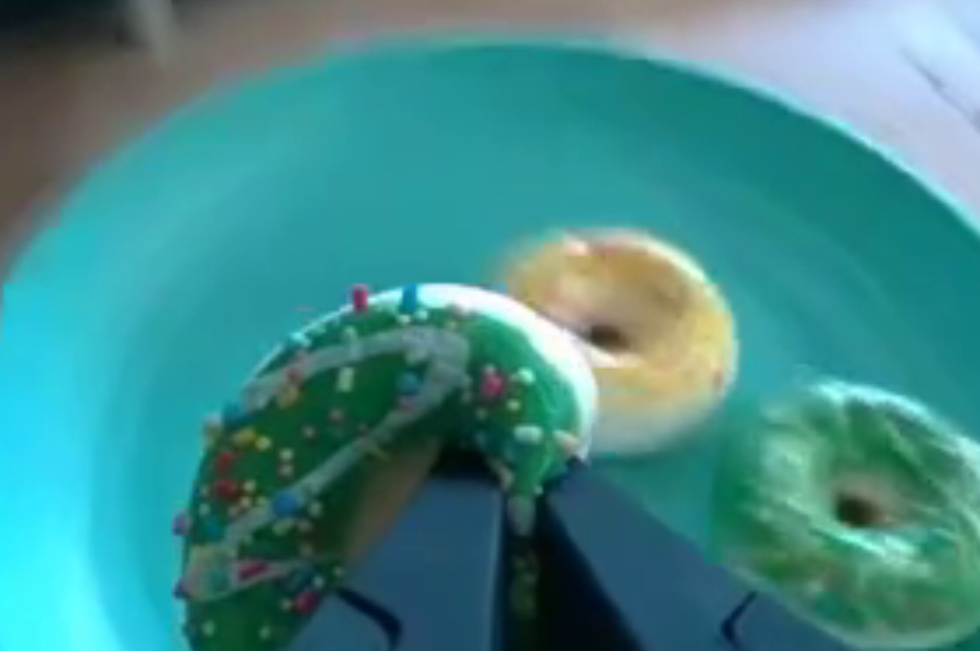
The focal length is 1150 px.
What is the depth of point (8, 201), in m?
0.268
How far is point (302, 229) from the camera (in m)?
0.246
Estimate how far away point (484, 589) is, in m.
0.076
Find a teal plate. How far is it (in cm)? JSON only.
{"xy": [369, 169], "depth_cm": 25.5}
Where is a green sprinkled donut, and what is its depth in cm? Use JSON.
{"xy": [432, 369], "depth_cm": 10.2}
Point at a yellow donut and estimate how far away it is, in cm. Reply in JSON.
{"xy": [617, 285], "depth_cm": 21.9}
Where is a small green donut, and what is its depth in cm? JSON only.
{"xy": [866, 509], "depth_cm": 19.4}
